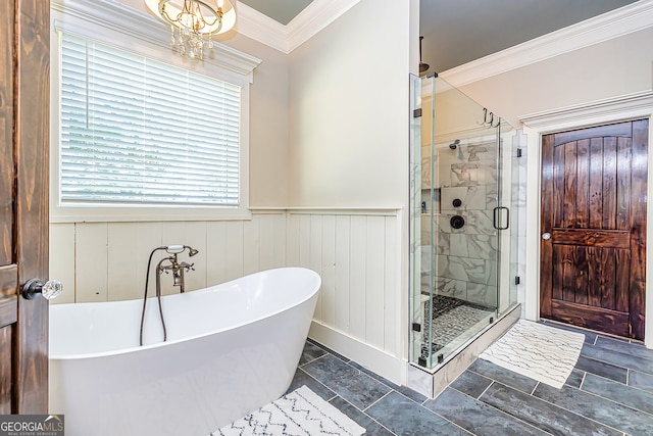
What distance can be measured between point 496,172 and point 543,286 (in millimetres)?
1271

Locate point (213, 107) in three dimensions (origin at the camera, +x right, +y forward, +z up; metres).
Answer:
(-0.92, 2.37, 0.90)

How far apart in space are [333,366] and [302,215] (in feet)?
4.10

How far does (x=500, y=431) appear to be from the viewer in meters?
1.46

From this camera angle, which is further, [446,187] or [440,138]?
[446,187]

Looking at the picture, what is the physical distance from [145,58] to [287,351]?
7.18 feet

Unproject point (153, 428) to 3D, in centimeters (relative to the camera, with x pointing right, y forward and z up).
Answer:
(-73, 122, -89)

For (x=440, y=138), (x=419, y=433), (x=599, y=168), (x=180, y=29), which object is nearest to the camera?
(x=419, y=433)

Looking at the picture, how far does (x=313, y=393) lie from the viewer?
1.75 metres

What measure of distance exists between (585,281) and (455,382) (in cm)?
189

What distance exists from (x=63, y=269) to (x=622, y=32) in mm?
4550

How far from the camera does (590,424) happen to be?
151cm

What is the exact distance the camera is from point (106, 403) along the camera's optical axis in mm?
1095

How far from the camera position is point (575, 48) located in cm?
266

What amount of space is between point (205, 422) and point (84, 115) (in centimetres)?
192

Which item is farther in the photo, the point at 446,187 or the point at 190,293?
the point at 446,187

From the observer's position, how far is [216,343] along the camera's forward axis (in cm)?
128

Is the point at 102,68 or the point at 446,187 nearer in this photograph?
the point at 102,68

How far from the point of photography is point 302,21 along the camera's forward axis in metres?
2.53

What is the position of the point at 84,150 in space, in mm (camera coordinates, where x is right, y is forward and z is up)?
(-1523, 1821, 423)

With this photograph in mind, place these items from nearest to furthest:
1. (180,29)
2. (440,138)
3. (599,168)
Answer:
(180,29) < (440,138) < (599,168)

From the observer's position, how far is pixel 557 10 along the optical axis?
243 cm

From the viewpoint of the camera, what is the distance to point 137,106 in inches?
78.8
